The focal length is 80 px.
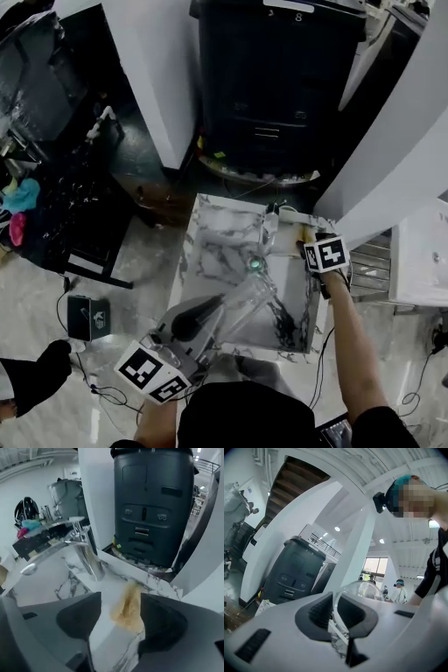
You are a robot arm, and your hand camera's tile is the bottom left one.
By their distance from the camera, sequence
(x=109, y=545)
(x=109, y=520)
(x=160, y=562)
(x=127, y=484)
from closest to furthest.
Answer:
1. (x=127, y=484)
2. (x=160, y=562)
3. (x=109, y=520)
4. (x=109, y=545)

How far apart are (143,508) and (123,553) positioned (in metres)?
0.487

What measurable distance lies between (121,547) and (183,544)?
77.9 cm

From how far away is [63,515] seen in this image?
1162mm

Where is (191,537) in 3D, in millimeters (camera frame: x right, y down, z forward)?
(800, -223, 538)

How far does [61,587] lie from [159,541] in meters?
0.668

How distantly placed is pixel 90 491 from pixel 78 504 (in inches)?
39.55

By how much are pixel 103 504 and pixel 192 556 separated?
2.549ft

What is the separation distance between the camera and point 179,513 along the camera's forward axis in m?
0.303

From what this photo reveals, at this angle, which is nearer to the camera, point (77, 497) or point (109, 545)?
point (109, 545)

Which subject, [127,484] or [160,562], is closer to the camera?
[127,484]

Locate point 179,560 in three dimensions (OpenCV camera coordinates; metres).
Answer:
(0.758, 0.012, 0.701)

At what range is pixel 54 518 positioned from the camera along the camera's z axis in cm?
115.4

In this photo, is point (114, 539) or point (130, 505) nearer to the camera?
point (130, 505)

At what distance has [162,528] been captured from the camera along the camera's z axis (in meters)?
0.411

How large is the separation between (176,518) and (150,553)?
0.331 m

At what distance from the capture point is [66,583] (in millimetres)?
385

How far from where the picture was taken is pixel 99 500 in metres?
0.577

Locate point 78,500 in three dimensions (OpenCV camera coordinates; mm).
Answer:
(-648, -1081, 1188)

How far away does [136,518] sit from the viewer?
0.473 m

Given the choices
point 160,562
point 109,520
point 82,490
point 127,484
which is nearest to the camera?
point 127,484

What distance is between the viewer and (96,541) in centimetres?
85.3

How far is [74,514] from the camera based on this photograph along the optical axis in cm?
127.5
